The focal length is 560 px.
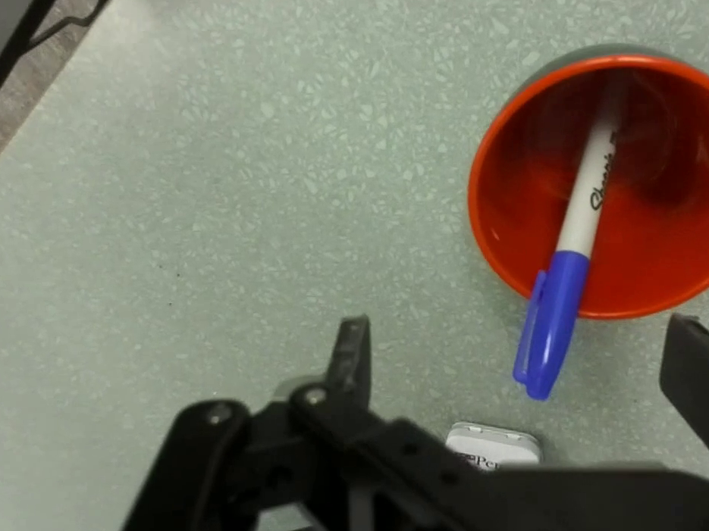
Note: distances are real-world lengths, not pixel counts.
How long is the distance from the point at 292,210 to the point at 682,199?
194mm

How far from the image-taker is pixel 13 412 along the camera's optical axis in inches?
19.85

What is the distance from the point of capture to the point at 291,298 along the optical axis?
13.54 inches

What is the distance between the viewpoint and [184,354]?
1.310 feet

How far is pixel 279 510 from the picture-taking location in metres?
0.460

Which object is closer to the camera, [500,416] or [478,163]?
[478,163]

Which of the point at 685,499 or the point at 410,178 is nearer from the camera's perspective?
the point at 685,499

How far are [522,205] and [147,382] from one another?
0.321 m

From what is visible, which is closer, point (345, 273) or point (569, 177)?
point (569, 177)

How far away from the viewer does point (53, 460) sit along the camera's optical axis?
524mm

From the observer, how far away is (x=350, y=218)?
303 mm

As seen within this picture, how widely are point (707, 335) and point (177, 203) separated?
0.938 ft

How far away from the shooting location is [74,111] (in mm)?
329

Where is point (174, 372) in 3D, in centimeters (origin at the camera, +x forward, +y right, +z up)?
(41.2, -12.8, -7.7)

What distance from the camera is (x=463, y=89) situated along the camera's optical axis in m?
0.250

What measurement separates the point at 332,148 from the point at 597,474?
224 mm

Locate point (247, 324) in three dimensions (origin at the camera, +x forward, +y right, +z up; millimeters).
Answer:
(366, -68, -38)

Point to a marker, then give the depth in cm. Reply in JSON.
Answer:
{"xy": [581, 231], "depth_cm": 18.3}
